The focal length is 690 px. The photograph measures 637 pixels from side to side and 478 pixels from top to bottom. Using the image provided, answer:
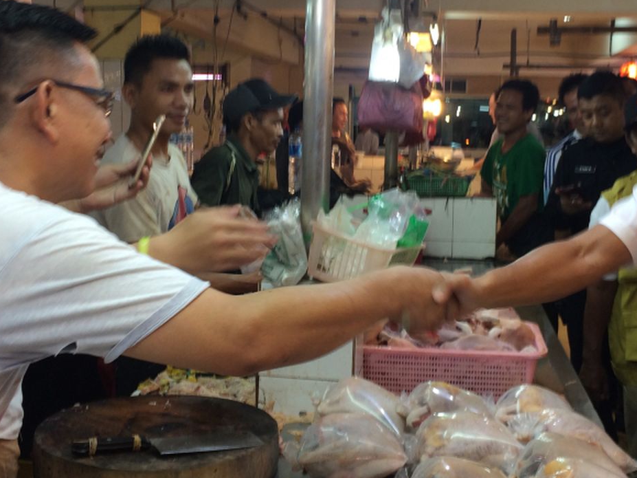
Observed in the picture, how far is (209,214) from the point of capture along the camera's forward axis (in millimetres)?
1371

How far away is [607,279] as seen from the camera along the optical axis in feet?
9.32

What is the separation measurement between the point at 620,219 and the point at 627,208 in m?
0.03

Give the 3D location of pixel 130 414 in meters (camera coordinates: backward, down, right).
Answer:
(-1.50, 0.37, -0.40)

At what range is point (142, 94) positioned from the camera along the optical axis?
9.92 ft

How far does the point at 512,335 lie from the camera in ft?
7.05

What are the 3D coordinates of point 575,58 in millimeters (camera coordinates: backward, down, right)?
(-13358, -3569, 5075)

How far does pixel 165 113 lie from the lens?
10.0 ft

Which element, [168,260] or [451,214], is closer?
[168,260]

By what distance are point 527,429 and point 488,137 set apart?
13.6 metres

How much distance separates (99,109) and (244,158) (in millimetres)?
2378

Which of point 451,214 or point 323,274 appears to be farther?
point 451,214

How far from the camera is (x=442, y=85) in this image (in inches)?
383

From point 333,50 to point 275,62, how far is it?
996cm

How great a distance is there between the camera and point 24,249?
38.4 inches

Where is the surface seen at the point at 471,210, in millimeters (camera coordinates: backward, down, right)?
(-3796, -160, 847)

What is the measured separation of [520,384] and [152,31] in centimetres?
648

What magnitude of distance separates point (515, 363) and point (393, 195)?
949 millimetres

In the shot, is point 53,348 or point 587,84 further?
point 587,84

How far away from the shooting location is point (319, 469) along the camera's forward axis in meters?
1.43

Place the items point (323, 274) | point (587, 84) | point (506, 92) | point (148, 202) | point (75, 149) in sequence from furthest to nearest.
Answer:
1. point (506, 92)
2. point (587, 84)
3. point (148, 202)
4. point (323, 274)
5. point (75, 149)

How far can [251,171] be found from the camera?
3675 mm

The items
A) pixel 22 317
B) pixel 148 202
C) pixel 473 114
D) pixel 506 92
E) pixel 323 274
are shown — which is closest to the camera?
pixel 22 317
